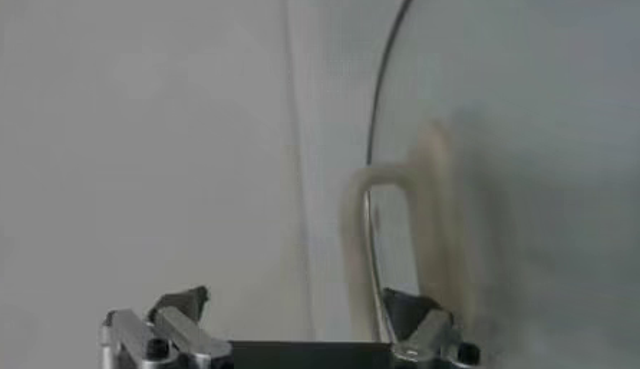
1. Of the two, the spot at (630,315) and the spot at (299,233), which one is farther back?
The spot at (299,233).
2. At what distance from the camera does the spot at (48,277) appear?
48.9 cm.
3. how far away is the spot at (210,164) from the spot at (630,315)
44.2 cm.
4. depth of the spot at (210,164)
54.3 cm.
5. Give me the range from the camera to the spot at (240,297).
55.4 cm.
